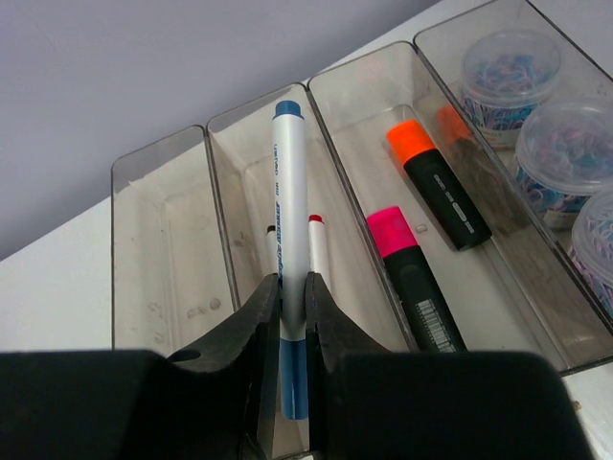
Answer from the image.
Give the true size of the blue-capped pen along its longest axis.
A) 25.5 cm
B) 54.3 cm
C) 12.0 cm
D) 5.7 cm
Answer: C
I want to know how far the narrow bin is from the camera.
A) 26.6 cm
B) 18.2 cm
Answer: A
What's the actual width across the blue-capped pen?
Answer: 1.2 cm
